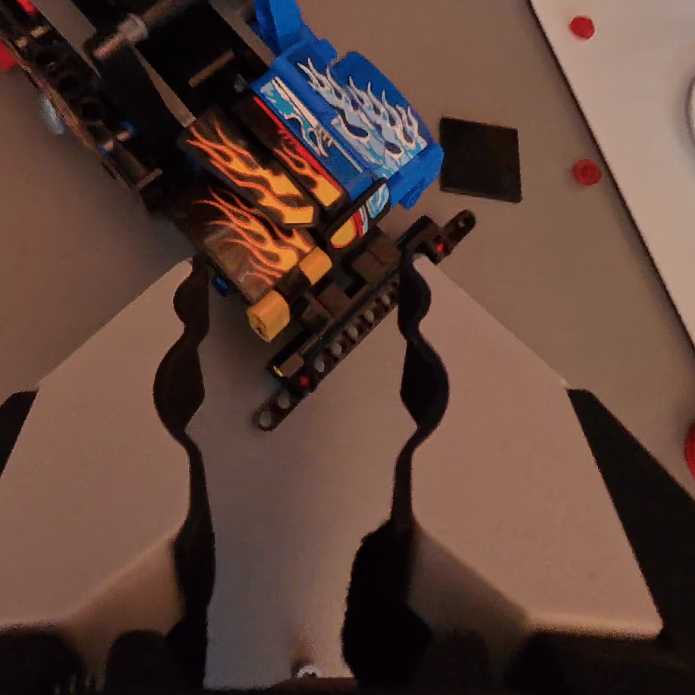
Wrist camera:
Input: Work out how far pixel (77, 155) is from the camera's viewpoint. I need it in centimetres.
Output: I'd say 20.0 centimetres.
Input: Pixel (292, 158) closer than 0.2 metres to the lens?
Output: yes
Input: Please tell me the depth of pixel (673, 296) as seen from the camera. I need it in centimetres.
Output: 24.5 centimetres from the camera.
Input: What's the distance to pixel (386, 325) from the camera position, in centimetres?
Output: Somewhere near 21.4 centimetres.
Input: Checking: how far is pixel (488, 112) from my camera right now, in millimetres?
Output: That's 249 millimetres.
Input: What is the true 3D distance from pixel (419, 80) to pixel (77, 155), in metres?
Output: Looks like 0.136 metres.
